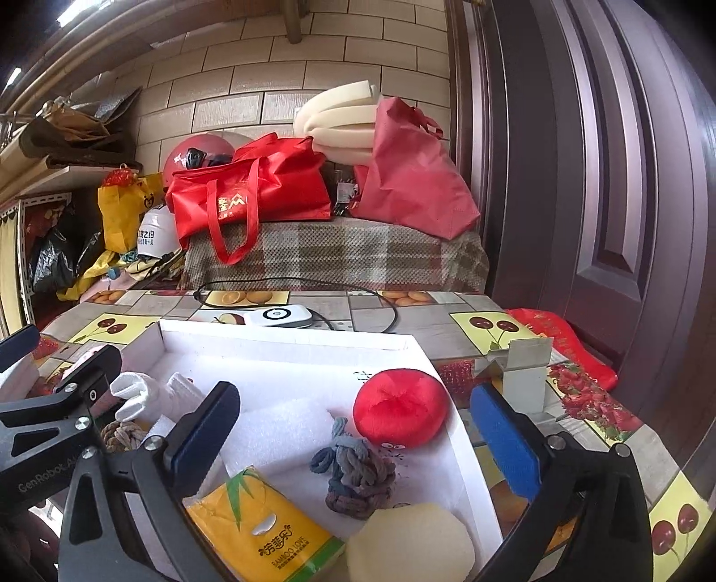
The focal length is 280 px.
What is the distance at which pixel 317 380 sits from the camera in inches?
10.37

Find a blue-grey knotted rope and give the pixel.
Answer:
[358, 475]

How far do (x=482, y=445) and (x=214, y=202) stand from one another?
25.15 inches

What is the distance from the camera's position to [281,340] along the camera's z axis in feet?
0.922

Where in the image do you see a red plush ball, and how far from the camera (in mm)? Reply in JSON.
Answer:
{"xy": [401, 408], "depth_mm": 177}

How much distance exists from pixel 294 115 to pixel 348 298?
723mm

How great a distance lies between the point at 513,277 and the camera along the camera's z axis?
0.631m

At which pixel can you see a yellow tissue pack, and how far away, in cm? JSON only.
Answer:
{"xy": [264, 533], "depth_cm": 9.7}

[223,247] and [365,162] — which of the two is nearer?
[223,247]

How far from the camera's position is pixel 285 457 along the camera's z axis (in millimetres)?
162

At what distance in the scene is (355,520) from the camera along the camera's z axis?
13.2cm

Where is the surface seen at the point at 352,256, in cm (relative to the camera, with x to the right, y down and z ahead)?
(-0.5, -10.5, 60.9)

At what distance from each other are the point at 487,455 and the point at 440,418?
0.067m

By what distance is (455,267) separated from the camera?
591 millimetres

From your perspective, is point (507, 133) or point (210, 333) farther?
point (507, 133)

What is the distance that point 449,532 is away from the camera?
105mm

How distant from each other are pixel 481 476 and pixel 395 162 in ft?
1.947

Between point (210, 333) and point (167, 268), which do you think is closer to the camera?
point (210, 333)

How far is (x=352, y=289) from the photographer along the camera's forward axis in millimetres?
536

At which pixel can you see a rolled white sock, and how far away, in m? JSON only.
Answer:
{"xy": [148, 399], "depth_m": 0.134}

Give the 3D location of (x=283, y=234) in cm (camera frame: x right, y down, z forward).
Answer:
(-15.9, -15.4, 58.8)

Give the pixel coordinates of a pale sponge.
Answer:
(410, 544)

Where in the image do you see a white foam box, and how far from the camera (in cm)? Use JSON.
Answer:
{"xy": [287, 343], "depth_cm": 28.1}
